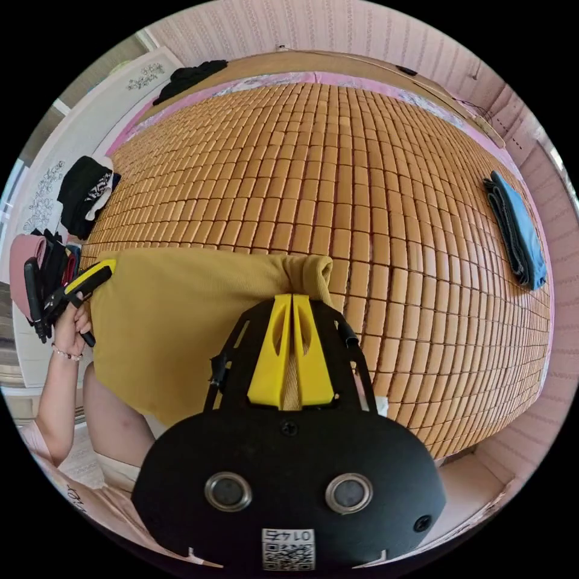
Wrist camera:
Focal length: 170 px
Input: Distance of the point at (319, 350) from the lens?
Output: 7.7 cm
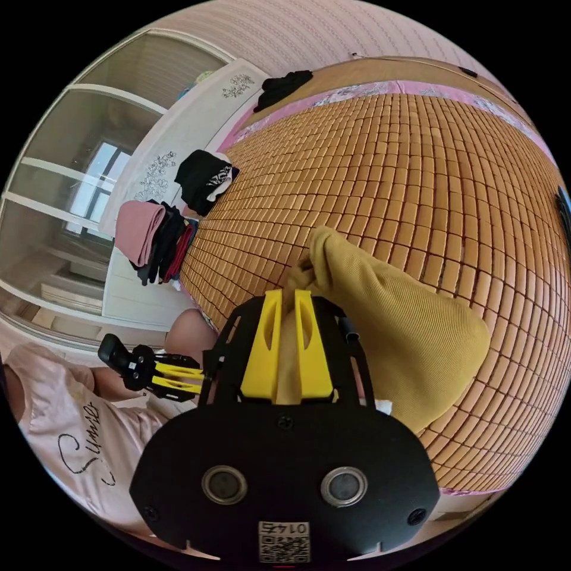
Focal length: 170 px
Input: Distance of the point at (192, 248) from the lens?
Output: 65.7 cm
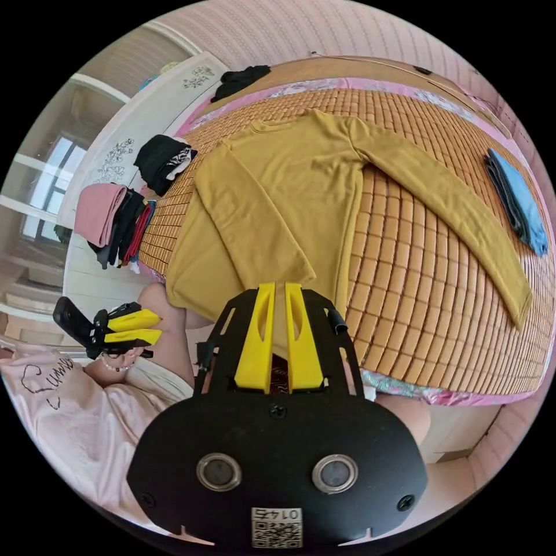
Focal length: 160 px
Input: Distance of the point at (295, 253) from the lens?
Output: 27.5 cm
